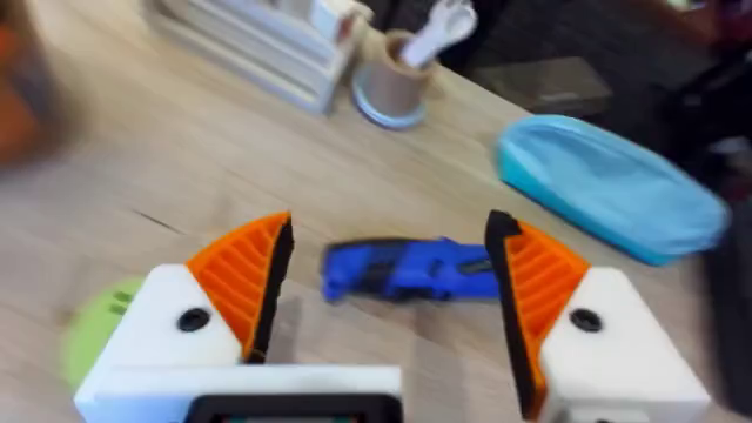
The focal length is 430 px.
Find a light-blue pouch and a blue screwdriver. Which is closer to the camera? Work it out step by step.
Light-blue pouch: at (611, 187), depth ≈ 42.9 cm
Blue screwdriver: at (404, 269), depth ≈ 33.8 cm
Comparison: 33.8 < 42.9
Answer: blue screwdriver
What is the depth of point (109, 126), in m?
0.351
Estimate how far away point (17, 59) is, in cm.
26.2
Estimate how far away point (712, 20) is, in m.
1.118
